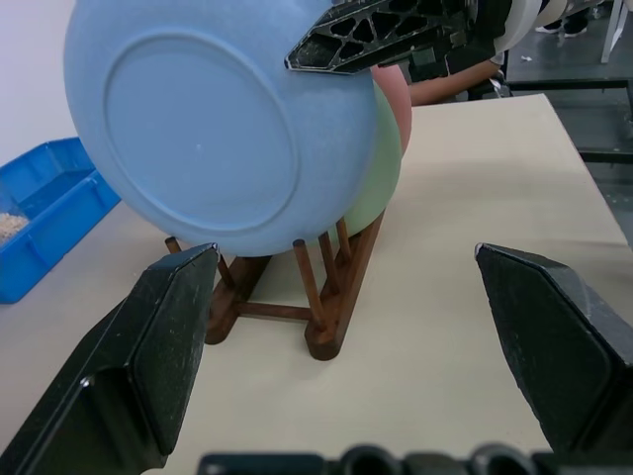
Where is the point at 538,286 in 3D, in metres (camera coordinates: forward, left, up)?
(0.076, -0.044, -0.009)

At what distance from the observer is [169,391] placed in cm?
7.0

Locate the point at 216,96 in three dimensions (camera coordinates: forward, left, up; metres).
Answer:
(0.194, 0.050, 0.071)

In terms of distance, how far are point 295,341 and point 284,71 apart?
19.8cm

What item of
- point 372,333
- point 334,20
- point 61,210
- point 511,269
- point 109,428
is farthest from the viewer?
point 61,210

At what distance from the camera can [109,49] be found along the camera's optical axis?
190 millimetres

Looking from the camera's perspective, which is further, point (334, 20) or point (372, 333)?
point (372, 333)

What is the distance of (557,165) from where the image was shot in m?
0.432

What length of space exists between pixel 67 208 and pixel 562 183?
1.960 ft

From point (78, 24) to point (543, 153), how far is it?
0.470m

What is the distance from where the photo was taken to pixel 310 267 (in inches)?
10.44

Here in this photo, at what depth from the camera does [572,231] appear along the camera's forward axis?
342 millimetres

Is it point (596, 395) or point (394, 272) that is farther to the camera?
point (394, 272)

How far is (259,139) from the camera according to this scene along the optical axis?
0.667ft

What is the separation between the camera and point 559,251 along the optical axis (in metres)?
0.325

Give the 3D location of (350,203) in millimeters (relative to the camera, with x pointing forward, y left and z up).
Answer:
(240, -21, 22)

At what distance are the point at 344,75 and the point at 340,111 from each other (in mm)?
17

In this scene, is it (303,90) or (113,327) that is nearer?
(113,327)

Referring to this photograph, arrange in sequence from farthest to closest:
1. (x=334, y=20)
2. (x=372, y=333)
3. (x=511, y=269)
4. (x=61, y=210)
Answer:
(x=61, y=210), (x=372, y=333), (x=334, y=20), (x=511, y=269)

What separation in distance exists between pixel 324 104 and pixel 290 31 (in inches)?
1.40

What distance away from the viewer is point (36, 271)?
1.521 feet

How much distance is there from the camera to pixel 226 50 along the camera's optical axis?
175mm

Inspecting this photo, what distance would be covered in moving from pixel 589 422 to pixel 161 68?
8.29 inches
